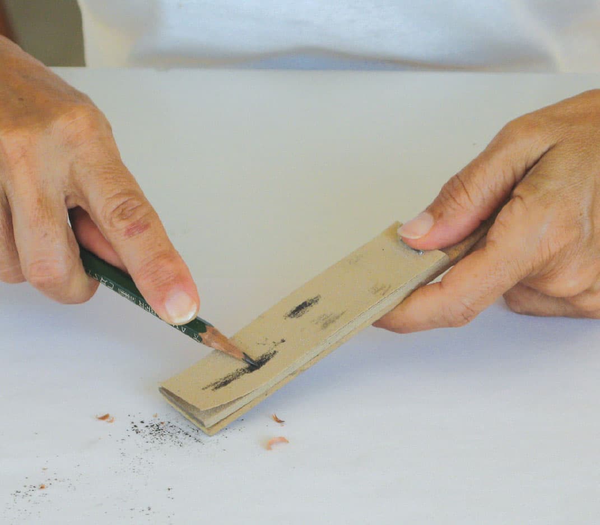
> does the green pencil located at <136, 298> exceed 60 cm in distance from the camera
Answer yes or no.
No
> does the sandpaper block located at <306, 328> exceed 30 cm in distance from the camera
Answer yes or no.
Yes
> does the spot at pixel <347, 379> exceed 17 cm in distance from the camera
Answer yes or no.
Yes
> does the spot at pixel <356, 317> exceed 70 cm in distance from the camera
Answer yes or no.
No
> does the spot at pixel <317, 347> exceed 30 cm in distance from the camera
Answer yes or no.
Yes
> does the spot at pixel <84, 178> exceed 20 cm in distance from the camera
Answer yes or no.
Yes
